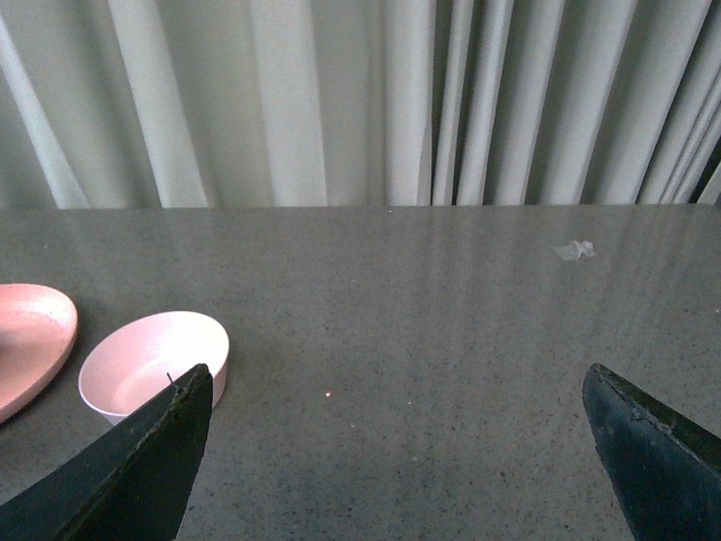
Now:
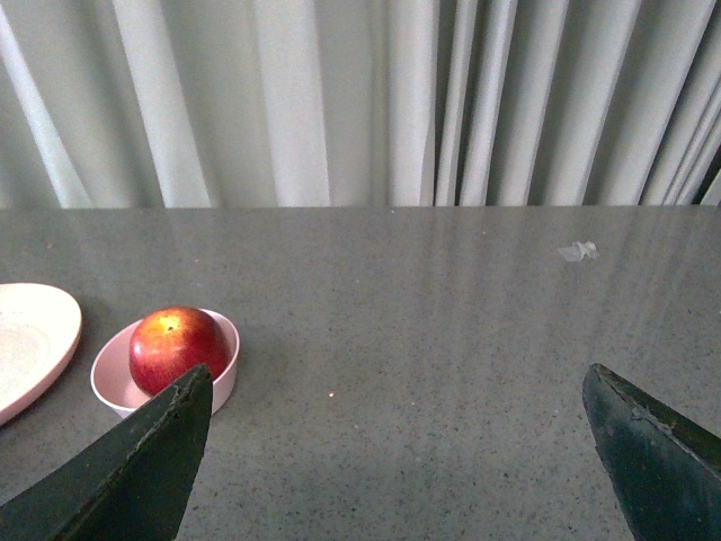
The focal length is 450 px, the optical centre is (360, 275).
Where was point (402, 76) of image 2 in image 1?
[399, 75]
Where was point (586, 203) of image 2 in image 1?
[583, 202]
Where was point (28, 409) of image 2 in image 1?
[24, 410]
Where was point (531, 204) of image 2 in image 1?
[528, 203]
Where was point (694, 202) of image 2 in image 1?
[691, 200]
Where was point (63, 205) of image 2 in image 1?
[60, 206]
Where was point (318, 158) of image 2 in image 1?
[315, 158]
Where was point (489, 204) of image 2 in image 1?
[486, 203]
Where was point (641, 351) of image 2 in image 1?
[638, 349]
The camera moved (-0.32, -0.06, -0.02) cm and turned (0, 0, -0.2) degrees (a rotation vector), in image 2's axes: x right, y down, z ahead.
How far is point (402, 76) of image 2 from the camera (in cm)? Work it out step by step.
In image 1: (399, 75)
Lens distortion: small
With the camera's turn undone = (399, 75) rotated by (0, 0, 0.2) degrees = (400, 75)
Shift in x = 400 - 402 = -2 px, too small to triangulate
Depth by eye ≈ 59.6 cm
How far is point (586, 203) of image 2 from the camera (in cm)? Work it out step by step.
In image 1: (583, 202)
Lens distortion: small
With the camera's turn undone = (583, 202) rotated by (0, 0, 0.2) degrees = (583, 203)
Shift in x = 583 - 586 = -3 px, too small to triangulate
Depth by eye ≈ 72.3 cm
